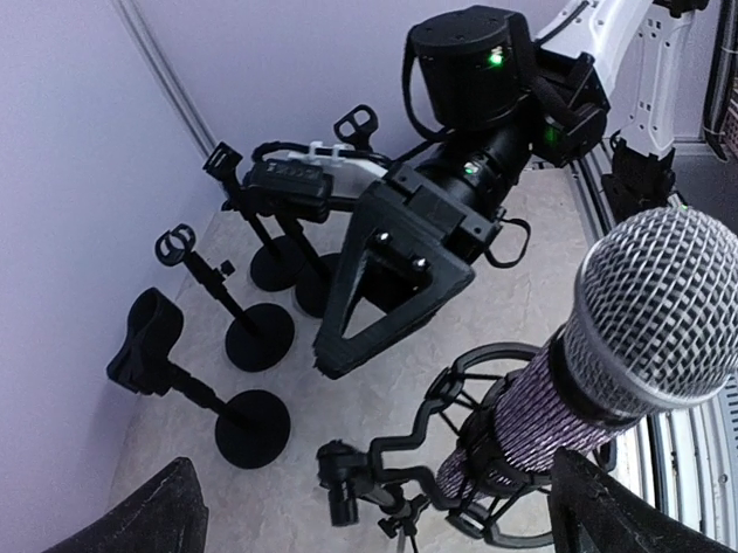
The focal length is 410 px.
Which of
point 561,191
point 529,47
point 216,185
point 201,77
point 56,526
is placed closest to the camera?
point 529,47

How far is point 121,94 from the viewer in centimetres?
57.5

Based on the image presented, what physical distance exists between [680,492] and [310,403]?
46.2 cm

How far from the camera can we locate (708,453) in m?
0.32

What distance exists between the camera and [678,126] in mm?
603

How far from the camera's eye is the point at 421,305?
193 millimetres

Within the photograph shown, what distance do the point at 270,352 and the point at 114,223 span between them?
0.33 meters

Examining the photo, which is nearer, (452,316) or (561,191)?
(452,316)

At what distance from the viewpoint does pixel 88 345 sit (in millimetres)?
507

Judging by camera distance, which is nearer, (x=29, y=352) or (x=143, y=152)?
(x=29, y=352)

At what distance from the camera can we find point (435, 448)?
0.44 metres

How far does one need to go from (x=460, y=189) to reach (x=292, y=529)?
41.5 cm

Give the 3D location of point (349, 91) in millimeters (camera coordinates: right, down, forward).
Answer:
(-36, -331, 691)

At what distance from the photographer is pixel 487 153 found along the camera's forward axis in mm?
236

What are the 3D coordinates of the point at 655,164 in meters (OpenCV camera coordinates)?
(0.352, -0.138, 0.411)

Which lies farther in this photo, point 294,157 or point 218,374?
point 218,374

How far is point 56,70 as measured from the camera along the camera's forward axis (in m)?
0.44

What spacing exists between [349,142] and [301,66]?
28.0cm

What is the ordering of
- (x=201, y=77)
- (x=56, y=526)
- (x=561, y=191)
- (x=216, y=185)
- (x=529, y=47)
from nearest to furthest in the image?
(x=529, y=47), (x=56, y=526), (x=561, y=191), (x=201, y=77), (x=216, y=185)

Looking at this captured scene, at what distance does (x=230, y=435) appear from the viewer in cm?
50.0

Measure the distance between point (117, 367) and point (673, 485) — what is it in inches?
22.60

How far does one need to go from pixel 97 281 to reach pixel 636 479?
29.79 inches

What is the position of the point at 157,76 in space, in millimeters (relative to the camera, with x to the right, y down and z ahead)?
(-405, -382, 657)
